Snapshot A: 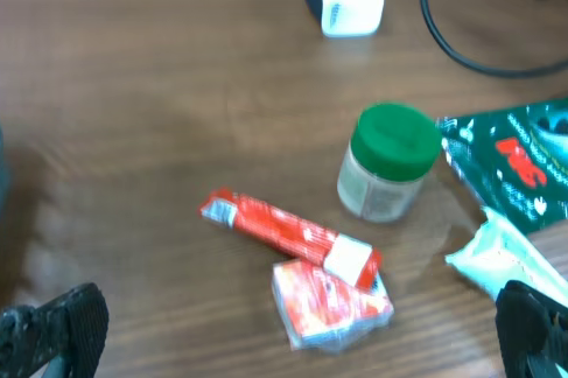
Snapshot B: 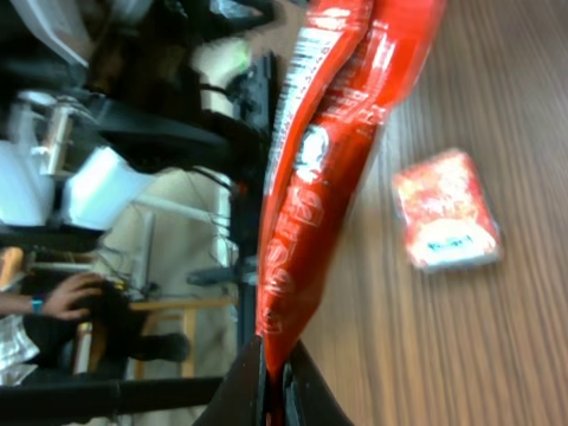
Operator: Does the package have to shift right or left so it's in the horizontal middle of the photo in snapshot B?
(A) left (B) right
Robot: A
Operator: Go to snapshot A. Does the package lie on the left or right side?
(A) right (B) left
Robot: A
